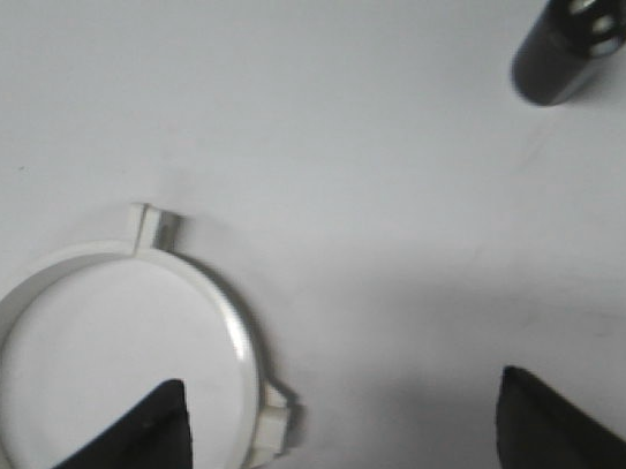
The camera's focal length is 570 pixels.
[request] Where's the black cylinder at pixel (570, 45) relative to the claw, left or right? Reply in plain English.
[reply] Right.
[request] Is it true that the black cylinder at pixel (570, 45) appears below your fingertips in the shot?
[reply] No.
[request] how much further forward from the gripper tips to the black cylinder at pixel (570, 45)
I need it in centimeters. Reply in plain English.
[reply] I'd say 10.4cm.
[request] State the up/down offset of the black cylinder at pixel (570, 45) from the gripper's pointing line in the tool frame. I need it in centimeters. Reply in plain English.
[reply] About 7.2cm up.
